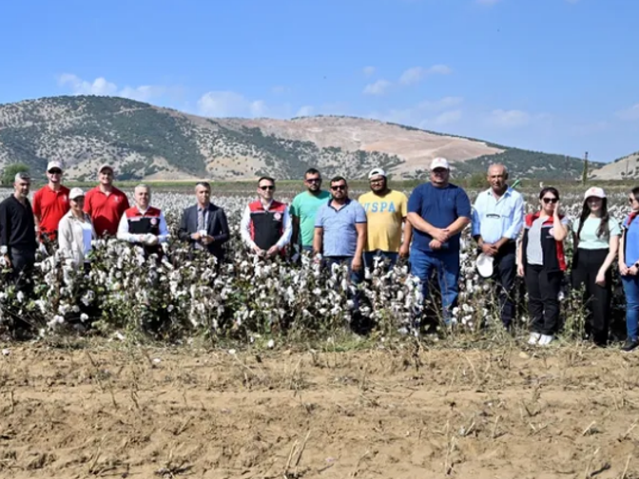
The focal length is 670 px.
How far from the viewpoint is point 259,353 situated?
6678 mm

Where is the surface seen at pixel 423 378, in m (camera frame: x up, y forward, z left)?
(-1.23, 5.92, -0.92)

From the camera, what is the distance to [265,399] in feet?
17.5

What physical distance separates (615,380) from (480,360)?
1179 mm

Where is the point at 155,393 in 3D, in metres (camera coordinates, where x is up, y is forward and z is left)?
(-1.26, 5.50, 1.34)

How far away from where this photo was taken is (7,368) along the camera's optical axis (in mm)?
6120

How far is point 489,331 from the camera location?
7076 mm

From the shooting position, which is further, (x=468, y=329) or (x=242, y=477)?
(x=468, y=329)

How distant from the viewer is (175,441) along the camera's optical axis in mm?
4588

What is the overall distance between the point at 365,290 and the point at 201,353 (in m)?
1.77

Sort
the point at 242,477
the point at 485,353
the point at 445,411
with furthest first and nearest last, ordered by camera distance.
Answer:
the point at 485,353, the point at 445,411, the point at 242,477

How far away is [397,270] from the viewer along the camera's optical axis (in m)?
6.95

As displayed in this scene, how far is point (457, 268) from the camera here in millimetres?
7048

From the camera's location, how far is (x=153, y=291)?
23.1 feet

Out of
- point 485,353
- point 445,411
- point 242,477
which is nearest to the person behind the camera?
point 242,477

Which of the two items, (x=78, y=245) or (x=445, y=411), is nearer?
(x=445, y=411)

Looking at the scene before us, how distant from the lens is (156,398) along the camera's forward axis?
17.6ft

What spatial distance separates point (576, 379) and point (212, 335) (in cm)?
358

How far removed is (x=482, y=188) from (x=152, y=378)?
3861 cm

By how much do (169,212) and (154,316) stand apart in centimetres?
630

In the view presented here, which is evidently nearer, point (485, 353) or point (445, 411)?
point (445, 411)

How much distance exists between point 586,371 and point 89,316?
5.24 m

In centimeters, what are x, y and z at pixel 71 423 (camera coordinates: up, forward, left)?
(-134, 492, 180)
